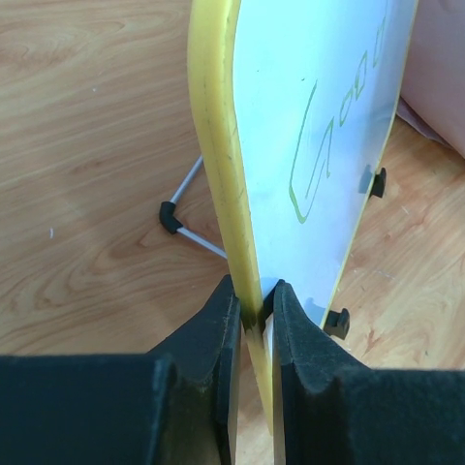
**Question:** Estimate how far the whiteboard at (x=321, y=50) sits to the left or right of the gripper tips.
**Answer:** Close to 0.7 inches to the right.

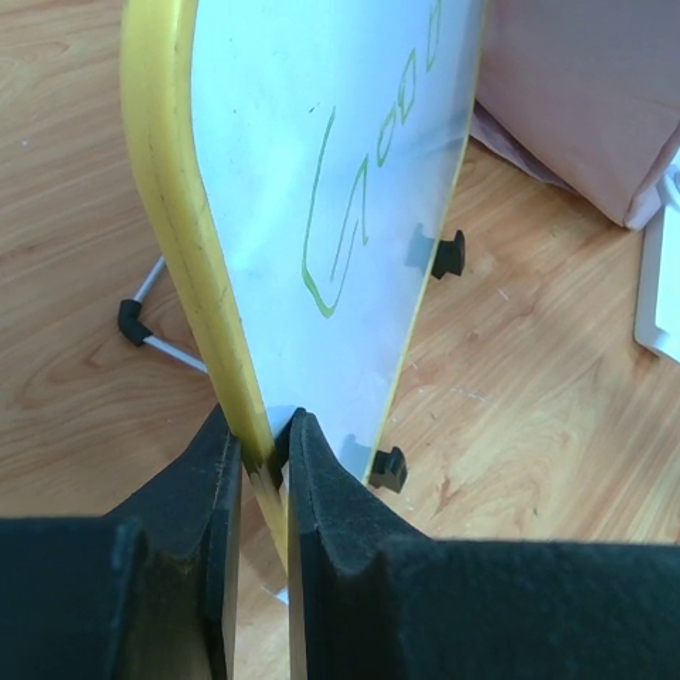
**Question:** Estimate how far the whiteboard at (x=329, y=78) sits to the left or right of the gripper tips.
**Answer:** Close to 0.5 inches to the right.

